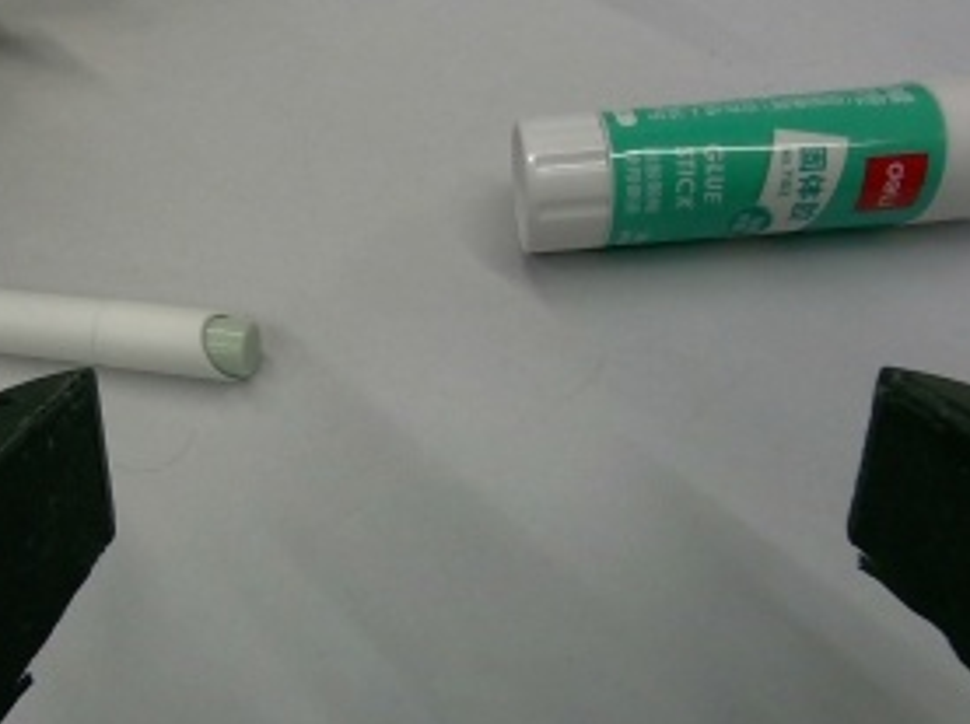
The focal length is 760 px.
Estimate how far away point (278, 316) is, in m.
0.148
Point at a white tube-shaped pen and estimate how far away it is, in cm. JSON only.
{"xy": [92, 330], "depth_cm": 13.7}
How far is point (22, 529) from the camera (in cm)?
7.2
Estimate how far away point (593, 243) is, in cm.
14.0
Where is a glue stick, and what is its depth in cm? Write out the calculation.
Position in the image: (964, 148)
Endpoints: (800, 97), (813, 229)
Apparent size = sqrt((813 - 800)**2 + (229 - 97)**2) = 133 px
Actual size ~ 2.3 cm
Depth = focal length * actual size / apparent size = 760 * 2.3 / 133 = 13.1 cm
